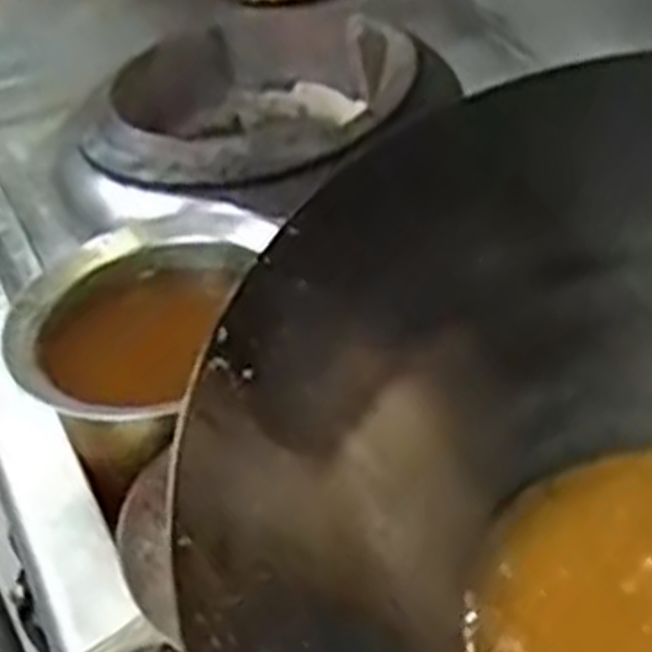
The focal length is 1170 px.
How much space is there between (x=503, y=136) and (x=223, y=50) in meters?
0.759

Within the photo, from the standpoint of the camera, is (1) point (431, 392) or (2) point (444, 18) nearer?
(1) point (431, 392)

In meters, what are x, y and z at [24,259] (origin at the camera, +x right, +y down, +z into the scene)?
(-0.352, -0.078, 1.393)

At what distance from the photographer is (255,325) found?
72.2 centimetres

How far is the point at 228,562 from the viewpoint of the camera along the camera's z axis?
2.155ft

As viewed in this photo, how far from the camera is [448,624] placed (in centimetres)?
75.3

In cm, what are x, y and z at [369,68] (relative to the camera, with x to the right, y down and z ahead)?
(5.3, -31.1, 141.4)

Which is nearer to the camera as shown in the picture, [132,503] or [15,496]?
[132,503]

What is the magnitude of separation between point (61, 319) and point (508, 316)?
1.520 ft

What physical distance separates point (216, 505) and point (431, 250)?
0.241 metres

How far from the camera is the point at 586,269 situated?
83.6cm

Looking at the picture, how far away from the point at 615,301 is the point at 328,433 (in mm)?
245

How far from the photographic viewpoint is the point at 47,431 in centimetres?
107.3

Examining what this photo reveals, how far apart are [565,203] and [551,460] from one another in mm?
184

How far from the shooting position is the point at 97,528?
1017 millimetres

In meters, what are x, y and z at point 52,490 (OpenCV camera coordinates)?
(-0.240, 0.145, 1.042)

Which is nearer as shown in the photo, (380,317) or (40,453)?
(380,317)

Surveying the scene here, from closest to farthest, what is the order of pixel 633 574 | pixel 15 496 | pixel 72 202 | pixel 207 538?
1. pixel 207 538
2. pixel 633 574
3. pixel 15 496
4. pixel 72 202

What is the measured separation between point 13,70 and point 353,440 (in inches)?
42.65

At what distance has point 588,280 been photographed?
837 millimetres

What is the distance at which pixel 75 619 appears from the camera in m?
0.971

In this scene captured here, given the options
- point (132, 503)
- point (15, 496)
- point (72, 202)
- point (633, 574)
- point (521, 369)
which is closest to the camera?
point (633, 574)

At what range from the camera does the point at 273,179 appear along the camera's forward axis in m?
1.263
